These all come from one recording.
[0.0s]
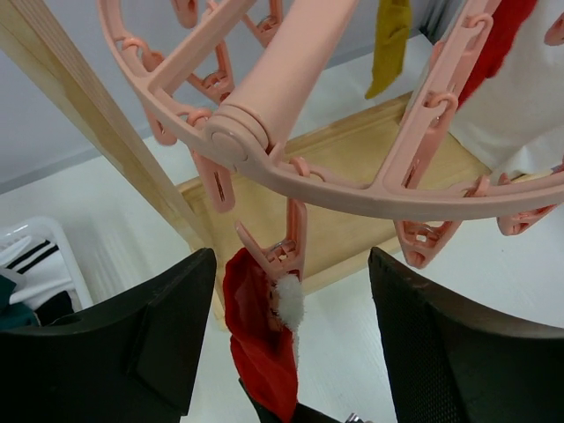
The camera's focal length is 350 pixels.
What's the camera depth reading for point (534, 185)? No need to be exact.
130 millimeters.
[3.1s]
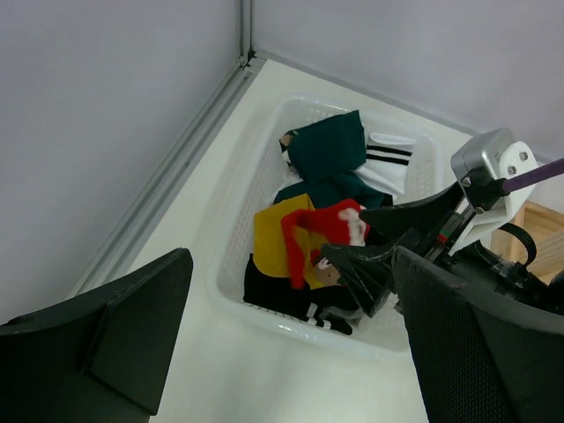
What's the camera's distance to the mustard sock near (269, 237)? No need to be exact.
478 millimeters.
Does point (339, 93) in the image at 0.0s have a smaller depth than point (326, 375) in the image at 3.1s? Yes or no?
No.
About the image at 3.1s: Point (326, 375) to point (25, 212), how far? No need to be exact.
411 millimeters.
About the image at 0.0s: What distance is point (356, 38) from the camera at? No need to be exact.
699 millimeters.
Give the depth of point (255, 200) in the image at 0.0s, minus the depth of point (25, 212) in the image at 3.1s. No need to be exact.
206 millimeters.
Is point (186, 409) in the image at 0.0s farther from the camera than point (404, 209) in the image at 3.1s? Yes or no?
No.
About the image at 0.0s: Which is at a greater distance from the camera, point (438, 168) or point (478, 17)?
Point (438, 168).
